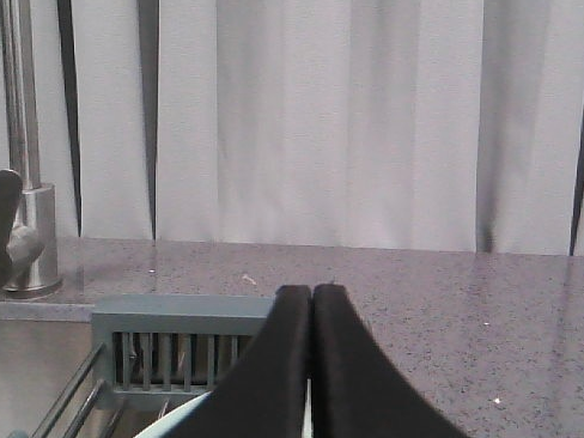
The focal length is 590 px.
I need to know: is the surface at x=192, y=302 nearer the camera than the surface at x=291, y=305 is?
=> no
Estimate the distance that separates the surface at x=274, y=58 and the surface at x=563, y=25. Measure in cm. Leave out the unit.
=> 29.9
ok so the surface at x=232, y=140 and the surface at x=385, y=333, which one is further away from the camera in this shot
=> surface at x=232, y=140
Does the gap between the lens and the surface at x=563, y=25 exceed 90 cm?
=> no
Along the viewing direction, how far away is the surface at x=551, y=129, in cm? Leave out the unit.
=> 61.3
Estimate depth: the surface at x=274, y=58. Measure in cm. Leave out the unit.
=> 64.2
Measure the surface at x=232, y=140 to the surface at x=385, y=333, straight line. Measure in cm. Leave out the unit.
=> 29.1
how far is it the surface at x=291, y=305 to the surface at x=551, y=129
Measure in cm. Leave out the unit.
=> 58.6
